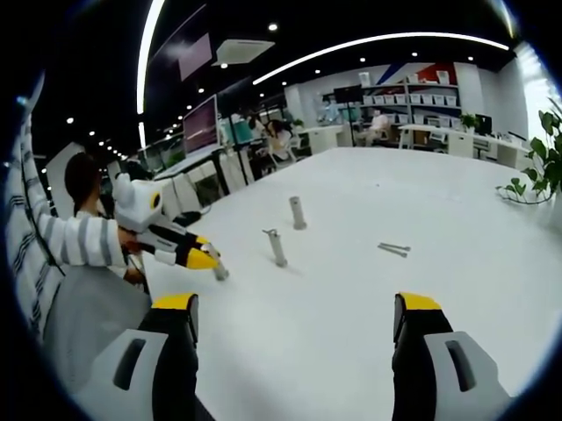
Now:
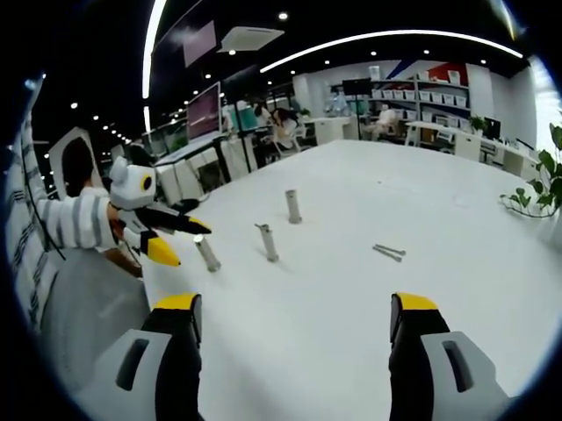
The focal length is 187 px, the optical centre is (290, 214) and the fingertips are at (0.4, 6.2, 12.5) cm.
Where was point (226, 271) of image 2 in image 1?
[236, 278]
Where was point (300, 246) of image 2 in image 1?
[307, 250]
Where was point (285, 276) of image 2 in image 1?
[293, 281]
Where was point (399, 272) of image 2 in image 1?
[404, 268]
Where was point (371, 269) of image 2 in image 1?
[377, 267]
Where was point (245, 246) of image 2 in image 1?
[254, 252]
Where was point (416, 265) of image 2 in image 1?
[420, 260]
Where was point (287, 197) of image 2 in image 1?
[291, 204]
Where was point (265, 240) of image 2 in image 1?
[273, 245]
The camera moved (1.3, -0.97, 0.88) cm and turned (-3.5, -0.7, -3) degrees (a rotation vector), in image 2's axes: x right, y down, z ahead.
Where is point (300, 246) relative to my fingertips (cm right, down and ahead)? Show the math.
Match in image 1: (307, 250)
Lens distortion: small
Without the rotation = (307, 250) rotated by (3.5, 0.7, 3) degrees = (308, 239)
Parallax in x = 308 - 300 = 8 px, too small to triangulate
Depth: about 30.9 cm
Right of the camera = (x - centre x) * depth / focal length = (300 - 290) * 30.9 / 187 = 1.7 cm
Down from the camera = (y - centre y) * depth / focal length = (246 - 214) * 30.9 / 187 = 5.3 cm
Offset = (right, down, depth) - fingertips = (1.7, 5.3, 30.9) - (0.4, 6.2, 12.5) = (1.3, -0.9, 18.4) cm
Between the fingers? no
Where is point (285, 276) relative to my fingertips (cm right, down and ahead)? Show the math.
Match in image 1: (293, 281)
Lens distortion: small
Without the rotation = (293, 281) rotated by (3.5, 0.7, 3) degrees = (292, 269)
Parallax in x = 292 - 285 = 7 px, too small to triangulate
Depth: about 25.5 cm
Right of the camera: about -0.6 cm
Down from the camera: about 8.8 cm
Offset = (right, down, depth) - fingertips = (-0.6, 8.8, 25.5) - (0.4, 6.2, 12.5) = (-1.0, 2.6, 13.0) cm
Between the fingers? no
